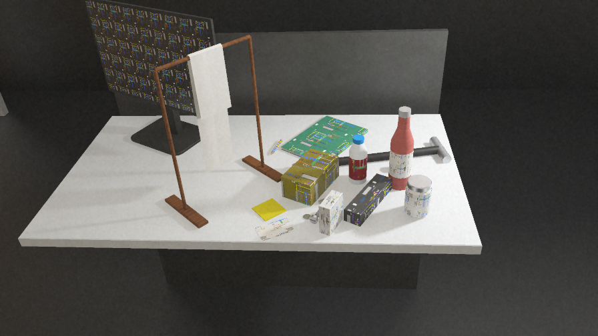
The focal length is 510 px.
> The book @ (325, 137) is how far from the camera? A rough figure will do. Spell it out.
Five feet
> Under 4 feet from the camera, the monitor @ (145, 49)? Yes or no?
No
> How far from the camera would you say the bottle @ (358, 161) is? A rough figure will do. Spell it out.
Four feet
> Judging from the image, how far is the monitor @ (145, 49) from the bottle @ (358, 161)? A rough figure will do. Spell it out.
Two feet
